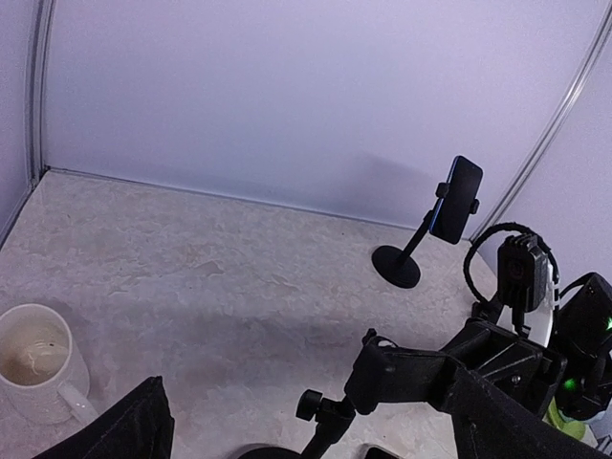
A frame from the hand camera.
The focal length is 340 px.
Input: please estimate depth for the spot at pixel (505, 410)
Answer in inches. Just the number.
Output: 2.6
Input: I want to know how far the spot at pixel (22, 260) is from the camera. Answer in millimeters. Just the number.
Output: 354
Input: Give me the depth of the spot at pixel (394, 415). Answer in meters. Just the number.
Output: 0.409
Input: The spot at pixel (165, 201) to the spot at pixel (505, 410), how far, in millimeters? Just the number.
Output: 603
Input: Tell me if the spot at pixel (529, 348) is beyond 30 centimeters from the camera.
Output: No.
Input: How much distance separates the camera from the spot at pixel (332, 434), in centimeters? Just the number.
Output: 22.9
